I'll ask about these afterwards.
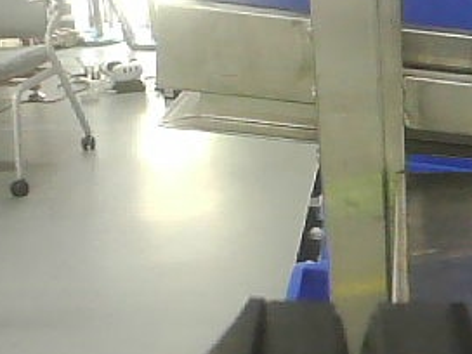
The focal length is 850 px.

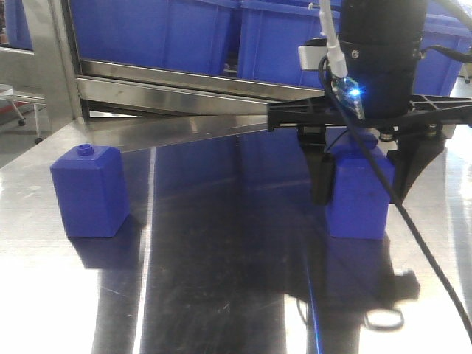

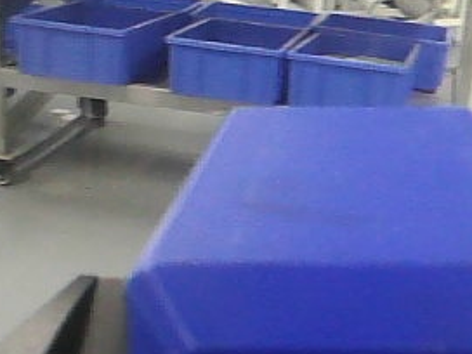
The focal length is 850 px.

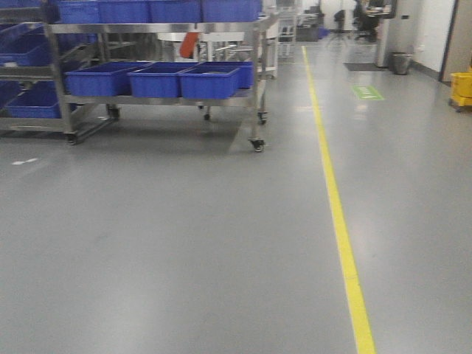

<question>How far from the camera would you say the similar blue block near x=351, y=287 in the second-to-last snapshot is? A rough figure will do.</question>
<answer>8 centimeters</answer>
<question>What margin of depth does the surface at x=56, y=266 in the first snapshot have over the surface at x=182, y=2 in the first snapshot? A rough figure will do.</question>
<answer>170 centimeters</answer>
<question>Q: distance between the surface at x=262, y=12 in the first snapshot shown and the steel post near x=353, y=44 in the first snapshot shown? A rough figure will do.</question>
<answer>9 centimeters</answer>
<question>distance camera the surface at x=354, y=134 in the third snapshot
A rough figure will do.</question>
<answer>12 centimeters</answer>
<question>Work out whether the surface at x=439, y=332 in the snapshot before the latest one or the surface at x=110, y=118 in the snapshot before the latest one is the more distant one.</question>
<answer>The surface at x=110, y=118 in the snapshot before the latest one</answer>
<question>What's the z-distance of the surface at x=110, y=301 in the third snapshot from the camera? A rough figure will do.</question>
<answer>11 centimeters</answer>
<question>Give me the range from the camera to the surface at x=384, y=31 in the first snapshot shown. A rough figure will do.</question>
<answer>60 centimeters</answer>
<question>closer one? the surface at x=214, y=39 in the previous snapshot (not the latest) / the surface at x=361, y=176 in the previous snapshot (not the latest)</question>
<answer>The surface at x=361, y=176 in the previous snapshot (not the latest)</answer>
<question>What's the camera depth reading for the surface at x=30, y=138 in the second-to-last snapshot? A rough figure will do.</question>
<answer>306 centimeters</answer>
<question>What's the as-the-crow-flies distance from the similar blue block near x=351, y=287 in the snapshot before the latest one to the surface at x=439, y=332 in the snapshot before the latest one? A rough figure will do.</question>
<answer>1 centimeter</answer>
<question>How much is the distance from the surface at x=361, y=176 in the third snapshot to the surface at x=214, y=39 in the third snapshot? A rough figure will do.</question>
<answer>275 centimeters</answer>
